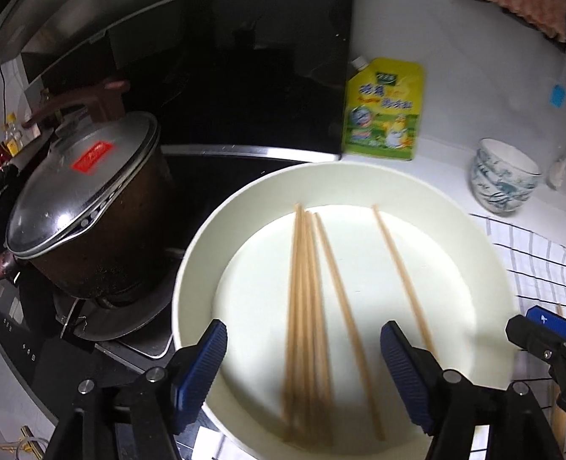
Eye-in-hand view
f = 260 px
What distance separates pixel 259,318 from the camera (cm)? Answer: Around 21.9 cm
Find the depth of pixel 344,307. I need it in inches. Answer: Around 8.6 in
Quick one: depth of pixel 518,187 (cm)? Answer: Around 25.5 cm
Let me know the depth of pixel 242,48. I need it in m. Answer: Around 0.299 m
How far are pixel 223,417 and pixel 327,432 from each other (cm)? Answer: Around 8.3 cm
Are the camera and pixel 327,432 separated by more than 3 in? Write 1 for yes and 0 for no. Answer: 1
